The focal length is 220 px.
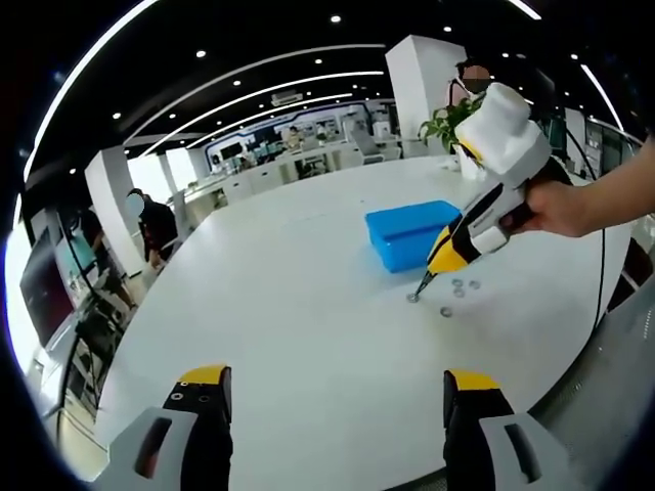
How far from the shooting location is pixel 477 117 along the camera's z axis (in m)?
0.11

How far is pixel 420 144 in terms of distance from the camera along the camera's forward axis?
8.692 ft

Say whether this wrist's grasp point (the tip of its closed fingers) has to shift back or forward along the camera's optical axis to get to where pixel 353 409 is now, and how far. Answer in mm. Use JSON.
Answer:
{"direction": "forward", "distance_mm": 55}

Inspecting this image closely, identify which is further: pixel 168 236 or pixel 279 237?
pixel 168 236

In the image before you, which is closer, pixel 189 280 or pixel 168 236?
pixel 189 280

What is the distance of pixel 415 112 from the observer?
95.02 inches

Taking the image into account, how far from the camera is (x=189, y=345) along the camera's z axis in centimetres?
27.1

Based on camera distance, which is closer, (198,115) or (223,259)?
(223,259)

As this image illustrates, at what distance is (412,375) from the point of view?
0.613 ft

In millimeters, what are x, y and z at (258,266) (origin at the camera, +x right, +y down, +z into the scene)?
(-162, 4, 418)

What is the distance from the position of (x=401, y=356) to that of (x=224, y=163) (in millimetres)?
5439

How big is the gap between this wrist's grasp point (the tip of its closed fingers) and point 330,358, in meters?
0.12

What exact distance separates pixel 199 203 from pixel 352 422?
380.5 centimetres

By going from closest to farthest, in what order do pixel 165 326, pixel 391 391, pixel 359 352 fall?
pixel 391 391
pixel 359 352
pixel 165 326

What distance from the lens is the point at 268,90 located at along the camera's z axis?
3216 mm

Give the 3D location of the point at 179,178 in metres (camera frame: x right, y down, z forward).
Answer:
(-4.149, -2.252, 4.182)

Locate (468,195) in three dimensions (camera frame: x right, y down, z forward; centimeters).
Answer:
(37.0, -19.7, 51.5)

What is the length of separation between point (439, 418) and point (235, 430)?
20.4cm

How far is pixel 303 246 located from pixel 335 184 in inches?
18.12

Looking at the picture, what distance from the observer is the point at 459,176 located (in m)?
0.68

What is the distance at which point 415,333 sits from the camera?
8.94 inches

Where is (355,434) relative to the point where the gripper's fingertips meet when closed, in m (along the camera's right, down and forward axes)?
(0.012, 0.094, 0.034)

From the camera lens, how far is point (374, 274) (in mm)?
327

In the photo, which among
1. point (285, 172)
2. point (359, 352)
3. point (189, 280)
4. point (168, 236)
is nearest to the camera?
point (359, 352)

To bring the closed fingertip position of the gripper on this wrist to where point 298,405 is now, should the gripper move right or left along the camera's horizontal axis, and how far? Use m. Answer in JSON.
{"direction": "left", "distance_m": 0.044}

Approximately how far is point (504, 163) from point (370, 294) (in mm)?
230

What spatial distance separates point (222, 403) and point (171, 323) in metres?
0.38
